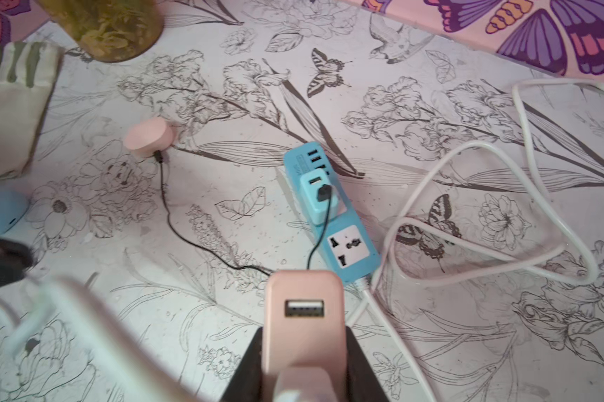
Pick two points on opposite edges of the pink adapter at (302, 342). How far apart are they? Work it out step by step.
Actual size ≈ 2.5 cm
Edges: (263, 343), (346, 342)
Apparent size = √((346 - 263)² + (343 - 342)²) = 83 px
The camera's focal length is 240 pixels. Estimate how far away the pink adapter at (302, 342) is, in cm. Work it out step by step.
Distance = focal length · actual size / apparent size = 240 · 2.5 / 83 = 7.2 cm
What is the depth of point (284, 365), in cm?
6.9
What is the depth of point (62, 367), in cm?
24.8
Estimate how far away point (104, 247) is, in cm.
29.1
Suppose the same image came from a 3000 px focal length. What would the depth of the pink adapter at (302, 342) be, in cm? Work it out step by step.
Distance = focal length · actual size / apparent size = 3000 · 2.5 / 83 = 90.4 cm
